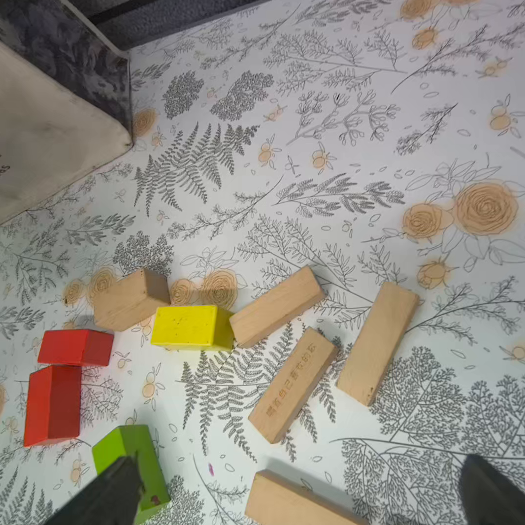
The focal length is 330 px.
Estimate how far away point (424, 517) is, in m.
0.192
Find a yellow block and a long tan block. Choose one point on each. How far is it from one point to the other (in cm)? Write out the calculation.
Yellow block: at (186, 328), depth ≈ 25.9 cm
Long tan block: at (284, 507), depth ≈ 20.8 cm
Offset across the image ≈ 12.6 cm
Depth offset = 25.9 - 20.8 = 5.1 cm
Distance = √(offset across the image² + depth offset²) = √(12.6² + 5.1²) = 13.6 cm
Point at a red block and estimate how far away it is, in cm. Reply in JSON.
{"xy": [51, 424], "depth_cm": 28.4}
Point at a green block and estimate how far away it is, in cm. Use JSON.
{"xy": [127, 441], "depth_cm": 25.4}
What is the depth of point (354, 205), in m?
0.269
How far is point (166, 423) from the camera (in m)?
0.274
